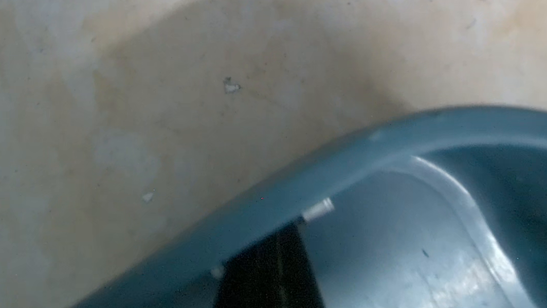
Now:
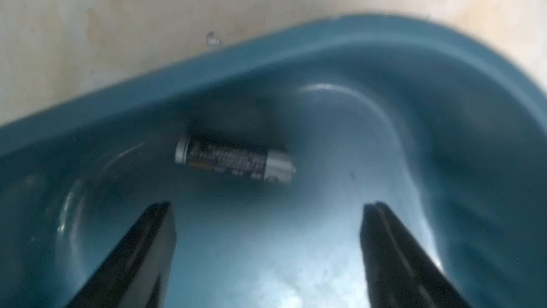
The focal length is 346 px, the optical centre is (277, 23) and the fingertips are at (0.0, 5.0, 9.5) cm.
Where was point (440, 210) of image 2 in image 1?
[541, 276]
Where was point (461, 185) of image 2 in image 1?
out of view
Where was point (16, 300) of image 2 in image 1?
out of view
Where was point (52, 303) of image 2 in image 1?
out of view
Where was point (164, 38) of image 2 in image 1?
[177, 92]
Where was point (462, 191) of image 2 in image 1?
out of view
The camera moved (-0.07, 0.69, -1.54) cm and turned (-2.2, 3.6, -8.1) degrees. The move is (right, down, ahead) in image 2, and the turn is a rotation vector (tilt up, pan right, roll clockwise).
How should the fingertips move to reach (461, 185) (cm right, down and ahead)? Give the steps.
Match in image 1: out of view, so can't triangulate
Estimated depth ≈ 11.5 cm
Right of the camera ≈ 6.1 cm
Down from the camera ≈ 5.0 cm
Offset = (right, down, depth) - fingertips = (6.1, 5.0, 11.5) - (0.0, 5.0, 9.5) = (6.1, 0.0, 2.0) cm
Between the fingers? no
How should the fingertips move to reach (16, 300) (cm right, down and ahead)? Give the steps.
Match in image 1: out of view, so can't triangulate
Estimated depth ≈ 10.9 cm
Right of the camera ≈ -8.3 cm
Down from the camera ≈ 8.2 cm
Offset = (right, down, depth) - fingertips = (-8.3, 8.2, 10.9) - (0.0, 5.0, 9.5) = (-8.3, 3.2, 1.4) cm
Between the fingers? no
